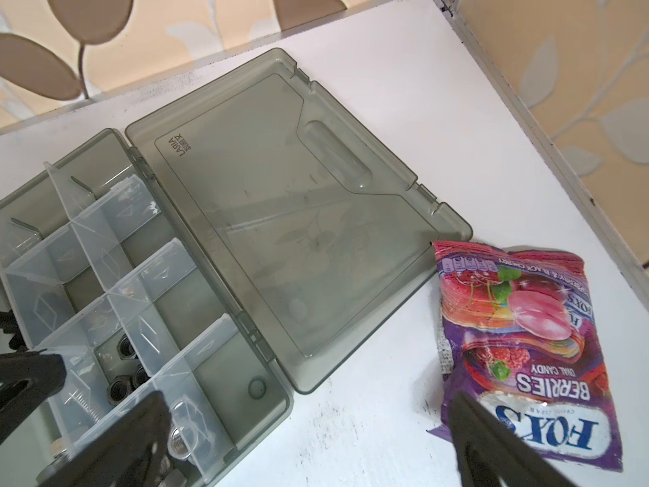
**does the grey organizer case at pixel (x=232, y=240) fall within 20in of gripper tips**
Yes.

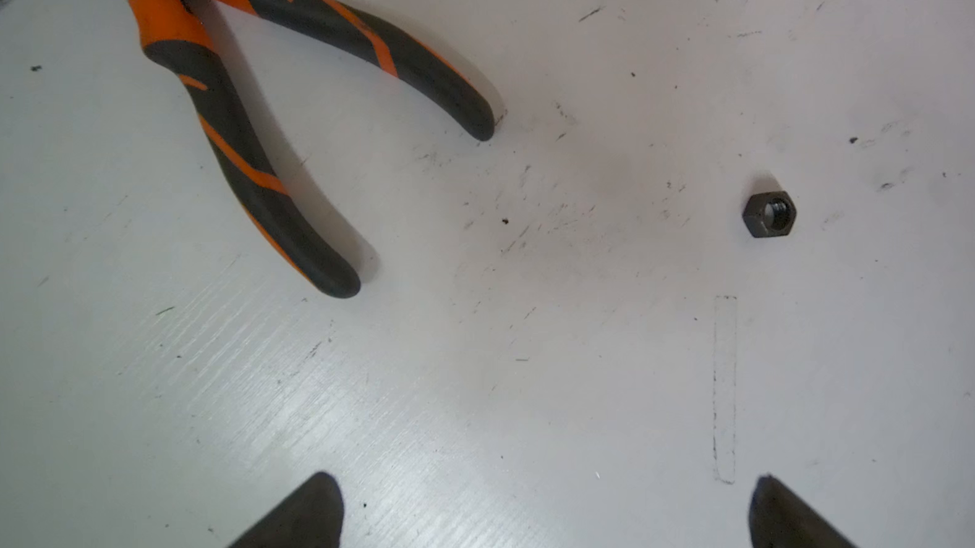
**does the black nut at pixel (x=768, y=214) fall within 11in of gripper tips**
Yes.

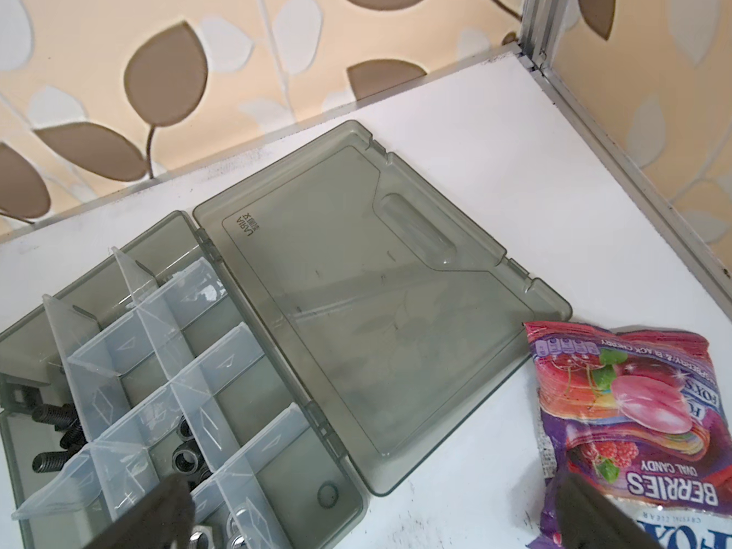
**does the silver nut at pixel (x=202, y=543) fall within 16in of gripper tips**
Yes.

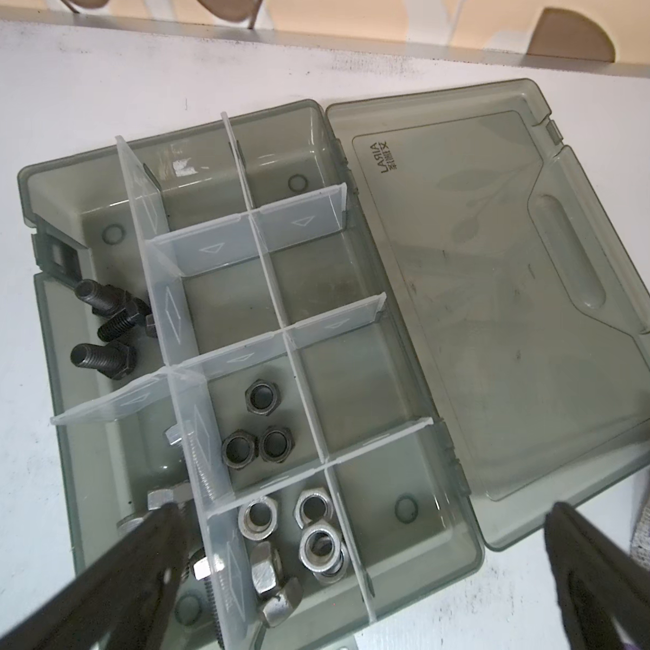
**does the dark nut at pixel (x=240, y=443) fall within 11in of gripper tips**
Yes.

